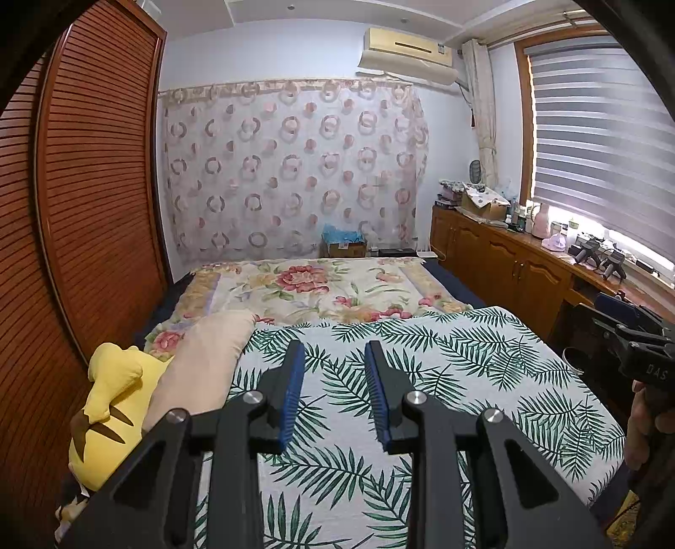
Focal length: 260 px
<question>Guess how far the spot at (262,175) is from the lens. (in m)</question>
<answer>1.88</answer>
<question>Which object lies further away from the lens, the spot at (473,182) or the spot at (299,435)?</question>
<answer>spot at (473,182)</answer>
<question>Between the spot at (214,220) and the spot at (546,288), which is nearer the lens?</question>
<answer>spot at (546,288)</answer>
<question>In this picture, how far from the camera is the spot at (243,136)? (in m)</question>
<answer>1.72</answer>
